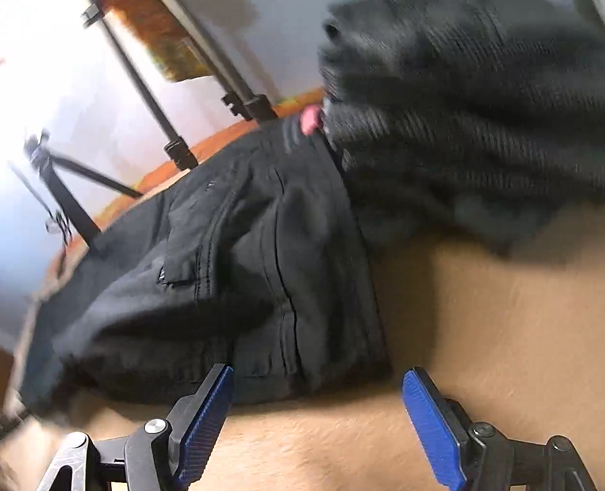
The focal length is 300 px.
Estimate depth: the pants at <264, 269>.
About 5.2 inches from the camera.

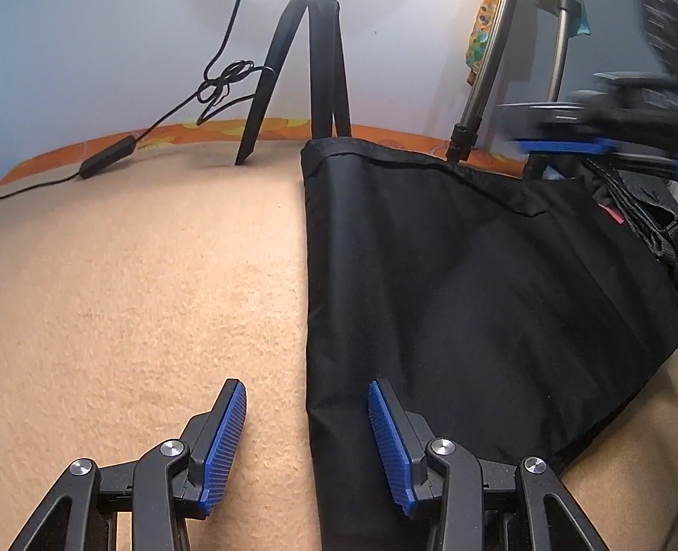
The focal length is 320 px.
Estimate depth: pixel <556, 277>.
About 6.6 inches from the camera.

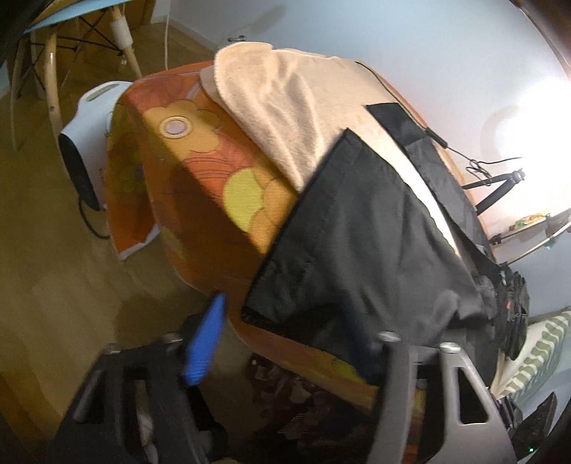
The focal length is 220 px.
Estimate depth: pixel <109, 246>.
About 14.0 inches from the camera.

